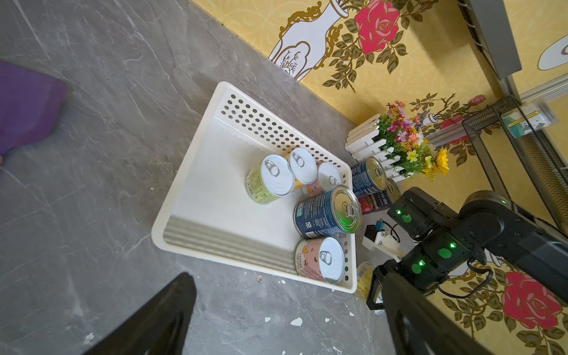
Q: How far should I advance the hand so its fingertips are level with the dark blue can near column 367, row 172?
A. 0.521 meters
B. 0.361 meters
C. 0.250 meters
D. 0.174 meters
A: B
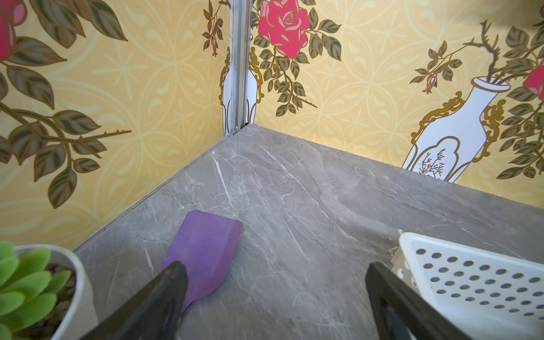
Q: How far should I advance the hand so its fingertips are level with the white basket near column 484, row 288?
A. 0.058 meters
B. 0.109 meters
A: A
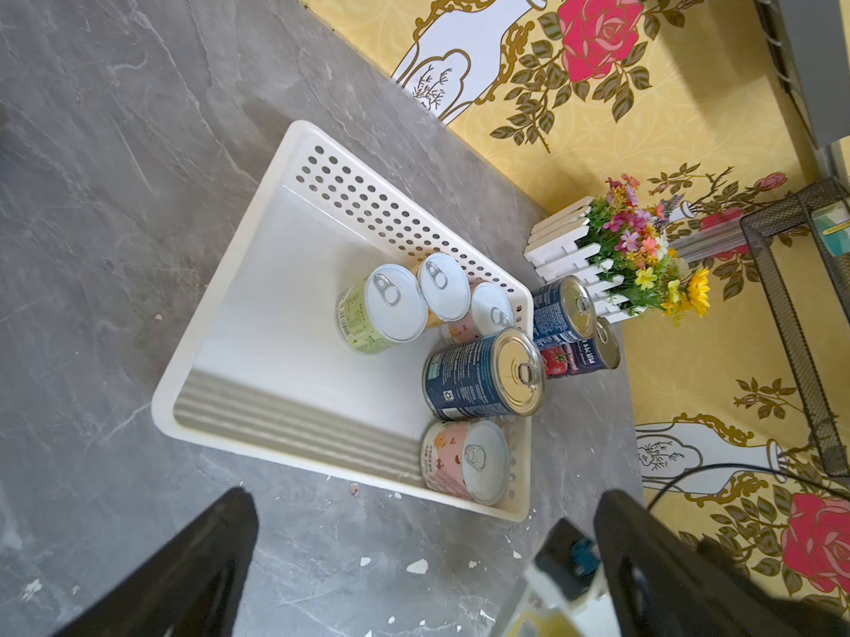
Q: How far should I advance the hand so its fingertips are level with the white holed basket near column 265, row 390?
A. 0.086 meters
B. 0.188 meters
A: B
